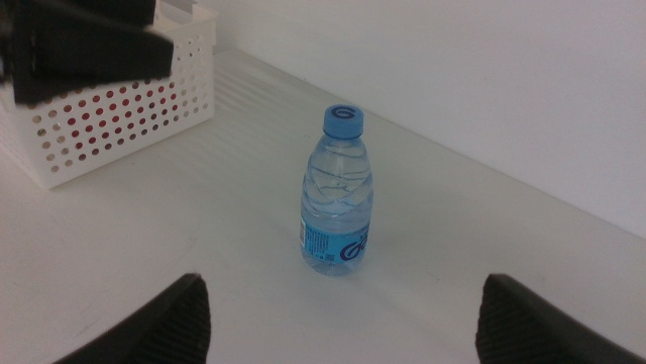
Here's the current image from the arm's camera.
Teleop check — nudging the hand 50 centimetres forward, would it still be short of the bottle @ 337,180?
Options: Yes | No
No
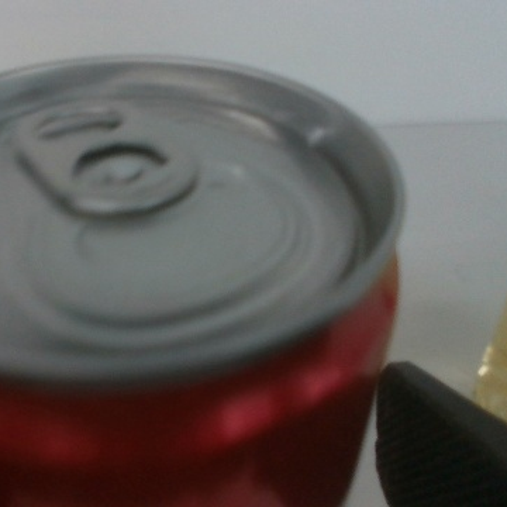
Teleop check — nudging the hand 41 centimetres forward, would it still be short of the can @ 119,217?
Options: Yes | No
No
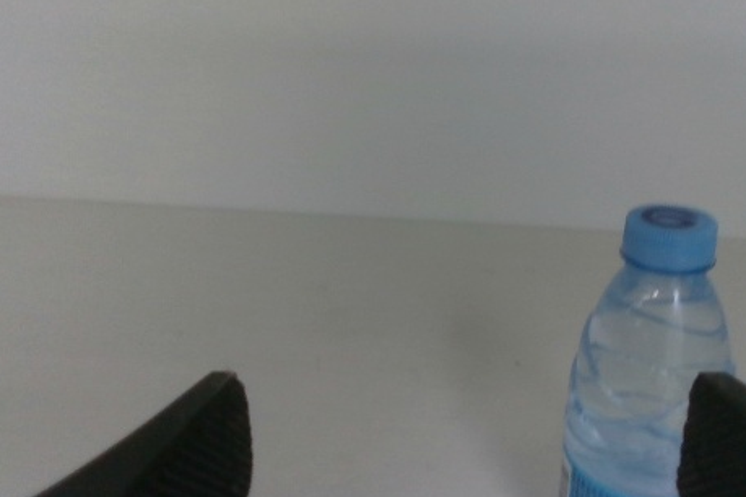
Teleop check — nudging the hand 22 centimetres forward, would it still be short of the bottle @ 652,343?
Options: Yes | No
No
